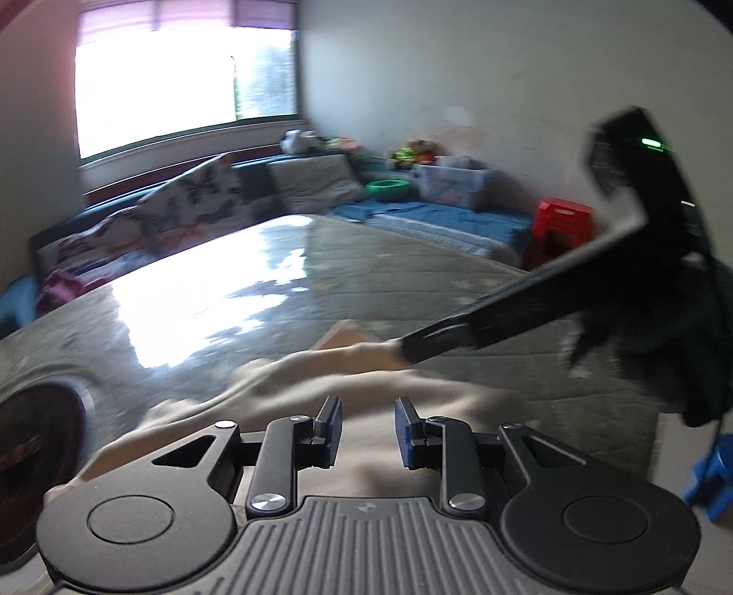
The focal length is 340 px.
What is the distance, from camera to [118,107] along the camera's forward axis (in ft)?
5.34

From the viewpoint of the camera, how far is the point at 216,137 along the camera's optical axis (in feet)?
7.37

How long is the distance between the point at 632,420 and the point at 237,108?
318.7 cm

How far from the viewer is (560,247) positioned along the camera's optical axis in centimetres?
157.8

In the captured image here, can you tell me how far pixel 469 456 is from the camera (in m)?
0.08

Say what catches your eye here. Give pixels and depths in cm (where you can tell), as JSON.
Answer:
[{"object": "grey star-quilted table", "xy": [320, 274], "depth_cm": 42.1}, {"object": "cream garment", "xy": [320, 375]}, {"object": "blue stool", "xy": [712, 476]}, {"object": "red stool", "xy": [561, 224], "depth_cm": 148.0}]

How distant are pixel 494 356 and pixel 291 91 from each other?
3.35 metres

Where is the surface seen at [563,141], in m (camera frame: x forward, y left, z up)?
(1.504, -1.102, 1.017)

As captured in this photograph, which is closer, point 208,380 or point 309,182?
point 208,380

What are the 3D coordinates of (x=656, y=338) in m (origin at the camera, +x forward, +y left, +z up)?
(0.115, -0.132, -0.009)

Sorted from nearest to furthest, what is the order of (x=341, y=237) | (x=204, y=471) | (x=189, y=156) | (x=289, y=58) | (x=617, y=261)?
1. (x=204, y=471)
2. (x=617, y=261)
3. (x=341, y=237)
4. (x=189, y=156)
5. (x=289, y=58)

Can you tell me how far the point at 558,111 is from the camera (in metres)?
1.43

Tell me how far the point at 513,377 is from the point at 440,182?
1.92 meters

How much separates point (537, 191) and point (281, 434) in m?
2.12

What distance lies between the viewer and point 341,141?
2.41 meters

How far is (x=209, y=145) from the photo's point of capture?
2.23 m

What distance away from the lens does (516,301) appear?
0.14 metres

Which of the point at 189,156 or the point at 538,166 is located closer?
the point at 538,166
